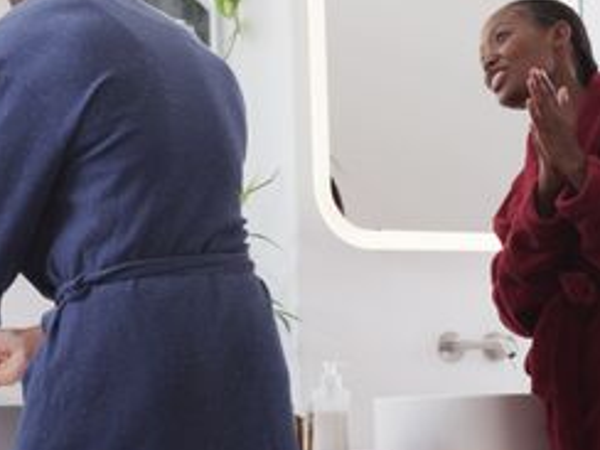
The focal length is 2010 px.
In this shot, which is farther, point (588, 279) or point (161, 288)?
point (588, 279)

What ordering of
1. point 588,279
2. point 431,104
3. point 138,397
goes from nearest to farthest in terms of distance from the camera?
point 138,397 → point 588,279 → point 431,104

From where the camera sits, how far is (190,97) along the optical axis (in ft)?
6.80

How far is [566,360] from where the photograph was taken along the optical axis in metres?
2.57

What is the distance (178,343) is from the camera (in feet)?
6.53

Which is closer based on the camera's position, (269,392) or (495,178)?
(269,392)

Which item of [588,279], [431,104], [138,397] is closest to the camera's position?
[138,397]

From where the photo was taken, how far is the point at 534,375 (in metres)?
2.62

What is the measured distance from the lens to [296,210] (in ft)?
9.94

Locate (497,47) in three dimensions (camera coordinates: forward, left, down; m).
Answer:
(2.71, -0.27, -0.24)

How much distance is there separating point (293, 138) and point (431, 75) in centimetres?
26

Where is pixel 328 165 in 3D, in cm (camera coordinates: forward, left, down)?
(305, -4, -9)

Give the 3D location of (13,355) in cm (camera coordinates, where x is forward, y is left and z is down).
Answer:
(231, 32, 15)

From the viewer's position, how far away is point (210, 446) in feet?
6.58

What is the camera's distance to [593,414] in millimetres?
2529

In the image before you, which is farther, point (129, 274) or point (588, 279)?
point (588, 279)

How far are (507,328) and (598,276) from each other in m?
0.39

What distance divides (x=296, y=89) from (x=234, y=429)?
1102 mm

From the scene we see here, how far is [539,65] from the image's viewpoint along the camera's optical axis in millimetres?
2683

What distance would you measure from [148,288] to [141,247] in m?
0.04

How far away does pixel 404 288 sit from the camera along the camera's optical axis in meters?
3.09

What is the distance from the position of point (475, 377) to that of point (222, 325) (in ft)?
3.81

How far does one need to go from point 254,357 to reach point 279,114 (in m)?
1.05
